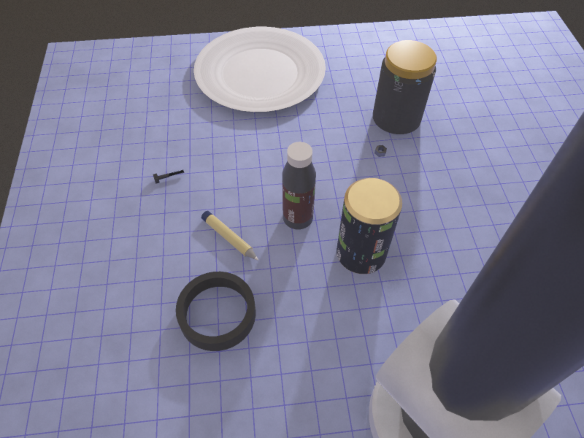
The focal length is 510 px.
Operator: What's the distance from my viewpoint to the point at x=285, y=147? (Unit: m)
Robot: 0.783 metres.
Operator: Give the depth of the bolt seen at x=166, y=176 relative to the camera. (Unit: m)
Robot: 0.737 metres.
Operator: Distance from camera: which is greater, the plate seen at x=259, y=68 or the point at x=403, y=374?
Robot: The plate seen at x=259, y=68.
Operator: How far back from the lens is the marker seen at x=228, y=235? (Unit: m)
Robot: 0.672 metres.
